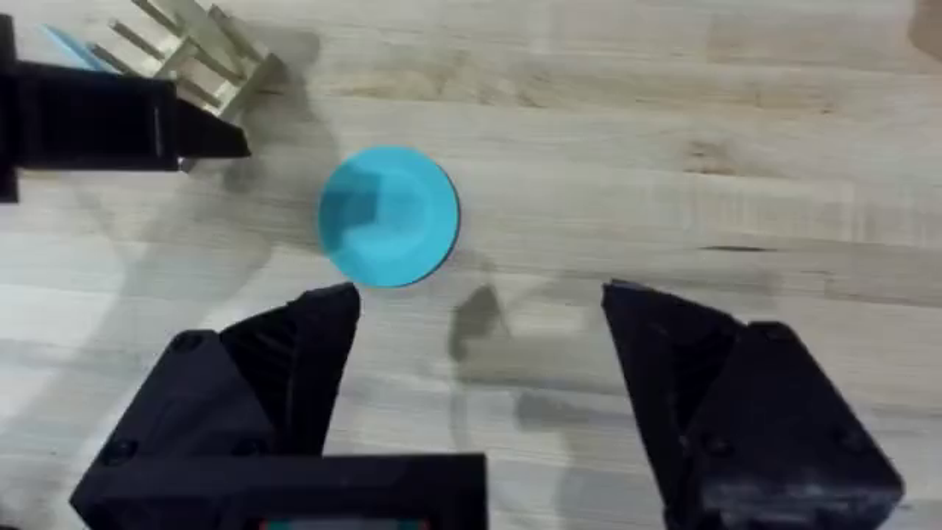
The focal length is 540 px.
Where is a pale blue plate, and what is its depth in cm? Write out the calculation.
Position in the image: (387, 211)
Opposite edges: (318, 216), (458, 216)
Span in pixels = 458 - 318 = 140 px
Physical span ≈ 11.4 cm
Distance from the camera = focal length * physical span / span in pixels = 540 * 11.4 / 140 = 44.0 cm
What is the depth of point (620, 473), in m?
0.409
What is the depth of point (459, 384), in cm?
42.4
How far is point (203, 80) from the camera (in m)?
0.461
